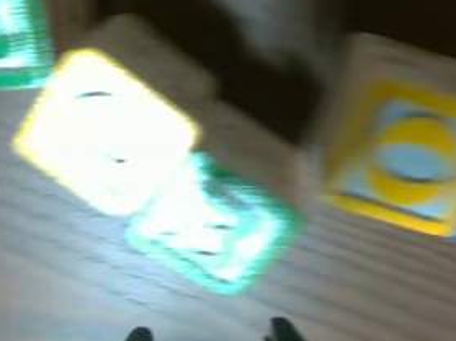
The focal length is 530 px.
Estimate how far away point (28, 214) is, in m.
0.163
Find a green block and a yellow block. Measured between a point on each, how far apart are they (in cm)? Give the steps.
Green block: pixel (214, 225), depth ≈ 11.5 cm
Yellow block: pixel (425, 141), depth ≈ 10.0 cm
Offset across the image ≈ 4.3 cm
Depth offset = 11.5 − 10.0 = 1.5 cm
Straight-line distance = √(offset across the image² + depth offset²) = √(4.3² + 1.5²) = 4.6 cm
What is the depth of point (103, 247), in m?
0.164
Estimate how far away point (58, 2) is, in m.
0.107
